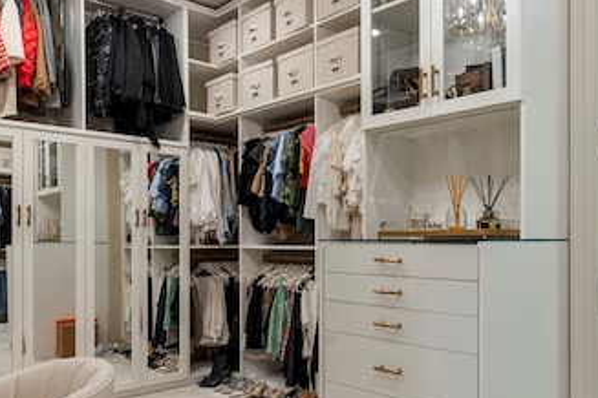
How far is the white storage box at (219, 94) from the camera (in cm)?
421.1
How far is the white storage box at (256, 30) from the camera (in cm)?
393.6
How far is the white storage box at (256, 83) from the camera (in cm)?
390.4
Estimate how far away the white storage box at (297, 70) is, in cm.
365.0
